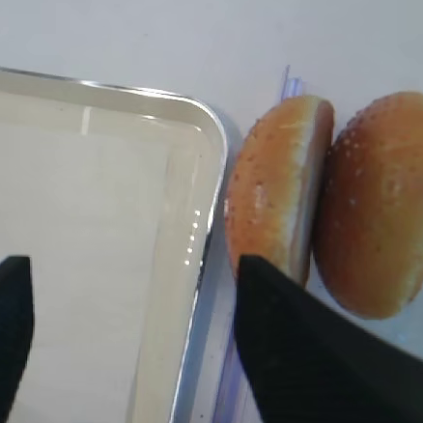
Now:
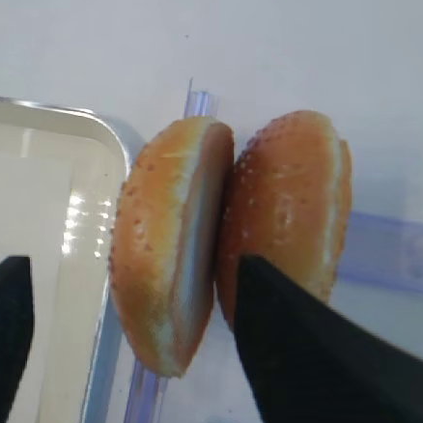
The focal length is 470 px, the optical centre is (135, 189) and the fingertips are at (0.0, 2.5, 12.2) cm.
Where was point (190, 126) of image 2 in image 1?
[303, 102]
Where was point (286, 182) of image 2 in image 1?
[394, 153]
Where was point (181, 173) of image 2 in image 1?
[298, 141]
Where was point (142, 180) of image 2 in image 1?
[260, 148]
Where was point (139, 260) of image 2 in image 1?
[262, 215]
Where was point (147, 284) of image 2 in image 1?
[269, 237]
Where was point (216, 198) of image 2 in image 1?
[322, 170]
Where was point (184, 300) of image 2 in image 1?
[298, 257]
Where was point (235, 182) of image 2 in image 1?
[338, 157]
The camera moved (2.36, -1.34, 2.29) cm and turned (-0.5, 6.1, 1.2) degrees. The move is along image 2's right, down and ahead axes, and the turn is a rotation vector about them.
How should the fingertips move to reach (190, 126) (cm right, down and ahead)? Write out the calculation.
Same point in image 1: (303, 102)
Lens distortion: small
Without the rotation = (303, 102) rotated by (0.5, -6.1, -1.2) degrees = (247, 98)
Disparity in x = 247 − 190 = 57 px
Pixels from centre = 247 − 135 = 112 px
Depth = (focal length × move right − pixels from centre × move ahead) ÷ disparity = (470 × 2.36 − 112 × 2.29) ÷ 57 = (1109.2 − 256.48) ÷ 57 = 852.72 ÷ 57 = 15.0 cm
Right of the camera = (x − centre x) × depth ÷ focal length = (190 − 135) × 15.0 ÷ 470 = 1.8 cm
Down from the camera = (y − centre y) × depth ÷ focal length = (126 − 189) × 15.0 ÷ 470 = -2.0 cm
Offset = (right, down, depth) − fingertips = (1.8, -2.0, 15.0) − (0.0, 2.5, 12.2) = (1.8, -4.5, 2.8) cm
Between the fingers? no
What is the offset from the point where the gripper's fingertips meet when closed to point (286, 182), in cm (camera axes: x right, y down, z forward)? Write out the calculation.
Same point in image 1: (394, 153)
Lens distortion: small
Without the rotation = (394, 153) rotated by (0.5, -6.1, -1.2) degrees = (332, 146)
Disparity in x = 332 − 286 = 46 px
Pixels from centre = 332 − 135 = 197 px
Depth = (focal length × move right − pixels from centre × move ahead) ÷ disparity = (470 × 2.36 − 197 × 2.29) ÷ 46 = (1109.2 − 451.13) ÷ 46 = 658.07 ÷ 46 = 14.3 cm
Right of the camera = (x − centre x) × depth ÷ focal length = (286 − 135) × 14.3 ÷ 470 = 4.6 cm
Down from the camera = (y − centre y) × depth ÷ focal length = (182 − 189) × 14.3 ÷ 470 = -0.2 cm
Offset = (right, down, depth) − fingertips = (4.6, -0.2, 14.3) − (0.0, 2.5, 12.2) = (4.6, -2.7, 2.1) cm
Between the fingers? no
